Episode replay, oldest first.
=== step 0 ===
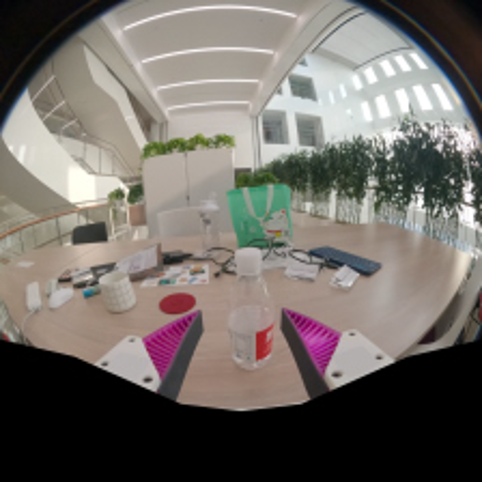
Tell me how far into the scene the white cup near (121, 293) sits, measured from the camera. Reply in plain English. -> Close to 338 mm.
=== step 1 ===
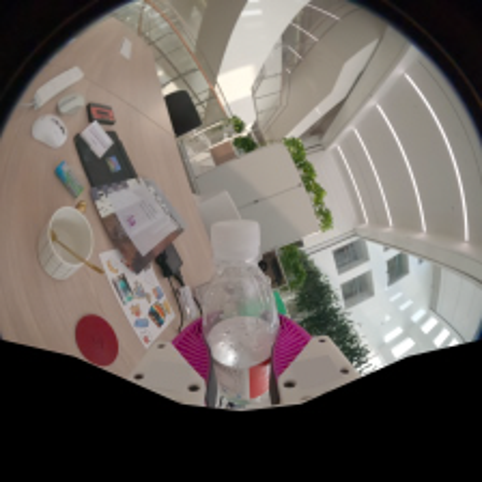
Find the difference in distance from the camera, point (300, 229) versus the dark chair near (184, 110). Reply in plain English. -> I'd say 1551 mm.
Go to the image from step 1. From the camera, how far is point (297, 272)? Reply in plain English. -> The depth is 2857 mm.
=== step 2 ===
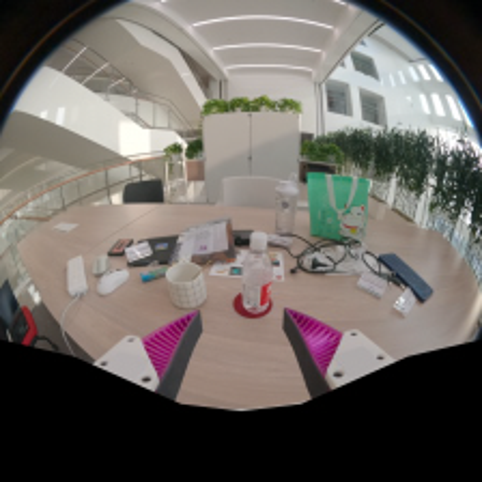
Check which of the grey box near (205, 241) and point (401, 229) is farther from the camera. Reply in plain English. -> Point (401, 229).
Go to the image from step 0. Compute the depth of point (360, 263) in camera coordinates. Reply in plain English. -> Estimated at 517 mm.
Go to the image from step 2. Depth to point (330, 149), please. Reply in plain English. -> Estimated at 2466 mm.
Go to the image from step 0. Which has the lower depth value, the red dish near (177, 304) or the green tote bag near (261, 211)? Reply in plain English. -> The red dish, I think.
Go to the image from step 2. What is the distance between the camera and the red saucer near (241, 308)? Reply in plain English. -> Around 394 mm.
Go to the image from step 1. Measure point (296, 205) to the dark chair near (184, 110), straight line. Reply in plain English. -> approx 2035 mm
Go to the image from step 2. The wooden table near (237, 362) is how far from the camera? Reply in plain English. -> About 274 mm from the camera.
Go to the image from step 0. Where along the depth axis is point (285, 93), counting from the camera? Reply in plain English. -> Close to 5405 mm.
